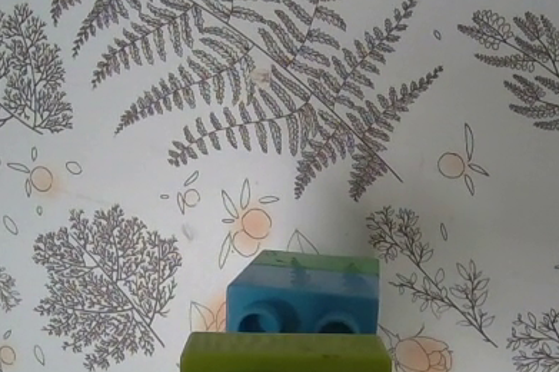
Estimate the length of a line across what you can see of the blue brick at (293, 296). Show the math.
True size ≈ 3.1 cm
Opposite edges: (228, 296), (378, 296)
Apparent size = 378 - 228 = 150 px
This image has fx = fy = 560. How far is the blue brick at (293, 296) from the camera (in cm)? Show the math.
Distance from the camera = focal length · true size / apparent size = 560 · 3.1 / 150 = 11.6 cm
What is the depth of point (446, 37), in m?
0.173
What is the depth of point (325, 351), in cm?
8.5
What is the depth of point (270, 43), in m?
0.182
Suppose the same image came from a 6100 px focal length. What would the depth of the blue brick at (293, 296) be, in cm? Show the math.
Distance from the camera = focal length · true size / apparent size = 6100 · 3.1 / 150 = 126.1 cm
